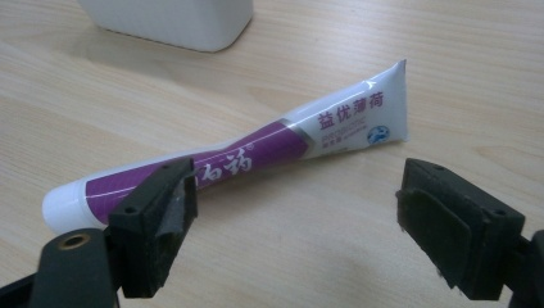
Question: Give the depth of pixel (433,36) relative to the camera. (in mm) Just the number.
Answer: 204

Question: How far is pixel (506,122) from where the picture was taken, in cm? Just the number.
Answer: 16.2

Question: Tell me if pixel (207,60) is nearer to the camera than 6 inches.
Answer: no

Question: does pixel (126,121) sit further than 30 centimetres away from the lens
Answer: no

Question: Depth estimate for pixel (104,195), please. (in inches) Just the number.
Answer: 5.1

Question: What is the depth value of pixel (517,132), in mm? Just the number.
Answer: 157

